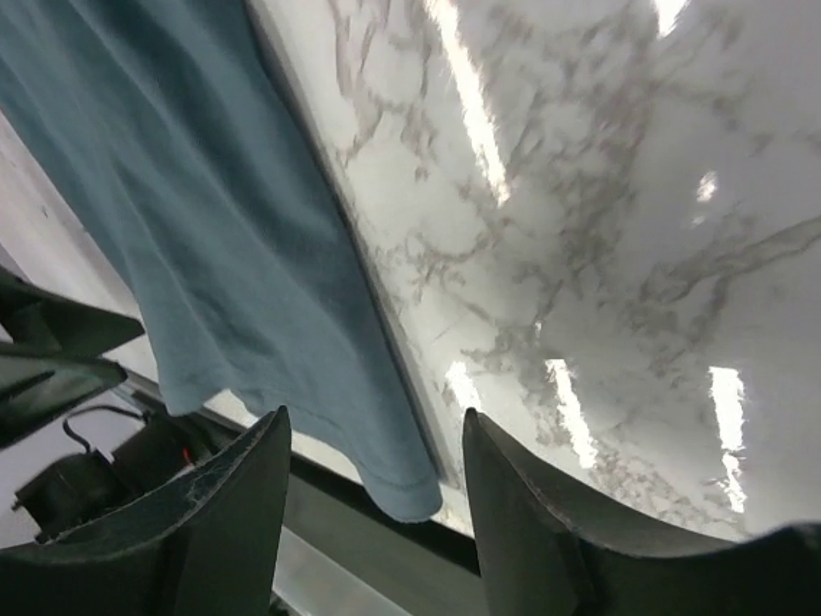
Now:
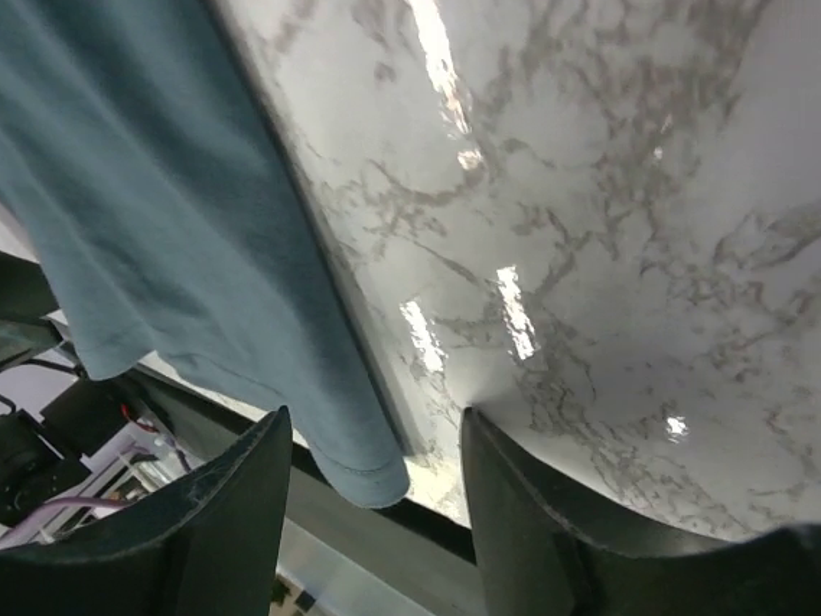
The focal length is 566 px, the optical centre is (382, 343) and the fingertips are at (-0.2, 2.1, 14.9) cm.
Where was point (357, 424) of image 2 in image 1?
[398, 442]
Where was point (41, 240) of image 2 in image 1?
[144, 294]
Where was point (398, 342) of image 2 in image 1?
[432, 373]
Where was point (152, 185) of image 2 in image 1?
[246, 249]
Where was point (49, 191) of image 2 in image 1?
[164, 253]
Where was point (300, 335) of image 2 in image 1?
[355, 364]
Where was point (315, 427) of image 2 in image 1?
[362, 448]
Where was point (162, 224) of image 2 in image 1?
[250, 279]
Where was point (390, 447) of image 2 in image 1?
[425, 467]
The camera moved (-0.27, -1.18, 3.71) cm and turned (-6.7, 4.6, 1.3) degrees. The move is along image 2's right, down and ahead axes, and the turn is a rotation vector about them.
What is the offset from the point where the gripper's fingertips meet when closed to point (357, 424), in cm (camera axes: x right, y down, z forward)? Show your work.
Same point in image 1: (398, 442)
Lens distortion: small
Without the rotation = (398, 442) rotated by (6.7, -4.6, -1.3) degrees = (354, 375)
Disparity in y = 375 - 424 = -49 px
Pixels from centre = 375 - 343 = 32 px
Depth = (focal length · move down - pixels from centre · move ahead) / disparity = (566 · (-1.18) - 32 · 3.71) / (-49) = (-667.88 - 118.72) / (-49) = -786.6 / (-49) = 16.1 cm
Right of the camera = (x - centre x) · depth / focal length = (357 - 382) · 16.1 / 566 = -0.7 cm
Down from the camera = (y - centre y) · depth / focal length = (424 - 343) · 16.1 / 566 = 2.3 cm
Offset = (right, down, depth) - fingertips = (-0.7, 2.3, 16.1) - (-0.2, 2.1, 14.9) = (-0.5, 0.2, 1.2) cm
Is that point where the fingertips would close? maybe
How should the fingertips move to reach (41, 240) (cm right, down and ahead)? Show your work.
Same point in image 1: (144, 294)
Lens distortion: small
Without the rotation = (144, 294) rotated by (6.7, -4.6, -1.3) degrees = (82, 229)
Disparity in x = 82 - 41 = 41 px
Pixels from centre = 82 - 382 = -300 px
Depth = (focal length · move right - pixels from centre · move ahead) / disparity = (566 · (-0.27) - (-300) · 3.71) / 41 = (-152.82 - (-1113)) / 41 = 960.18 / 41 = 23.4 cm
Right of the camera ≈ -14.3 cm
Down from the camera ≈ -4.3 cm
Offset = (right, down, depth) - fingertips = (-14.3, -4.3, 23.4) - (-0.2, 2.1, 14.9) = (-14.1, -6.4, 8.5) cm
Is that point where the fingertips would close? no
